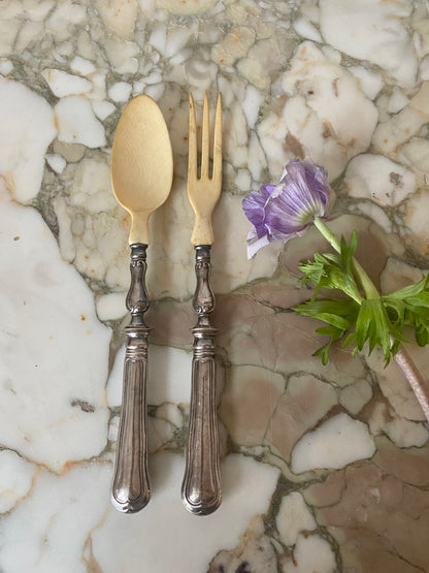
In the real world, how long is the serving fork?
25.5 centimetres.
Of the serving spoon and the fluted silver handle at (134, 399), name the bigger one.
The serving spoon.
